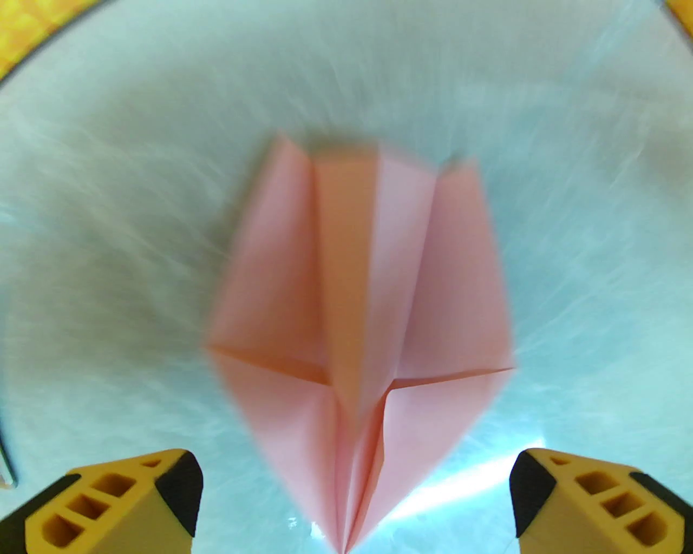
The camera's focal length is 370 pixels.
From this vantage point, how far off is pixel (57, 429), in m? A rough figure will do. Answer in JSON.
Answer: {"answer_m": 0.16}
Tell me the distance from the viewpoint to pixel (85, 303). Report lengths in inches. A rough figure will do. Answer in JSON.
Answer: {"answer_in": 6}
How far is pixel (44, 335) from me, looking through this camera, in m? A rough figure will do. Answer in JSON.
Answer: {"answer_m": 0.16}
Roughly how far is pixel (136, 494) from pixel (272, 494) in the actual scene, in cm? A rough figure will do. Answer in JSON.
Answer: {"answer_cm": 11}
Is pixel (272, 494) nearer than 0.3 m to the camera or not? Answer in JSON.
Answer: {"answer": true}
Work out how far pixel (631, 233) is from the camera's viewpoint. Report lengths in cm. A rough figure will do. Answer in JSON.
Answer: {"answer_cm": 17}
